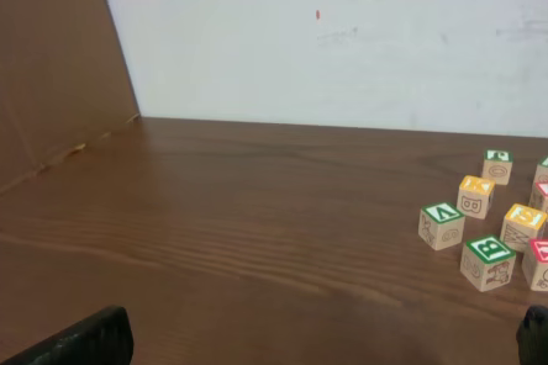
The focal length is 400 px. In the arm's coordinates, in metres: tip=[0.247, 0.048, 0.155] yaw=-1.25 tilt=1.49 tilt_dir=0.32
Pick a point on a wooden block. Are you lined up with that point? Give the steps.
Wooden block: pixel (440, 216)
Going straight down, the gripper lands: below the picture
Offset right in the picture ≈ 0.102 m
Offset up in the picture ≈ 0.237 m
Picture right, in the arm's axes = (cos(yaw), sin(yaw)) = (cos(-1.25), sin(-1.25)) = (0.315, -0.949)
Picture up, in the arm's axes = (-sin(yaw), cos(yaw)) = (0.949, 0.315)
Move = offset right * picture right + offset up * picture up = 0.102 * (0.315, -0.949) + 0.237 * (0.949, 0.315) = (0.257, -0.022) m
Goal = tip + move = (0.247, 0.048) + (0.257, -0.022) = (0.504, 0.026) m
Distance to move = sqrt(0.257^2 + (-0.022)^2) = 0.258 m
Lined up (within 0.02 m)? 0.258 >= 0.02, so no
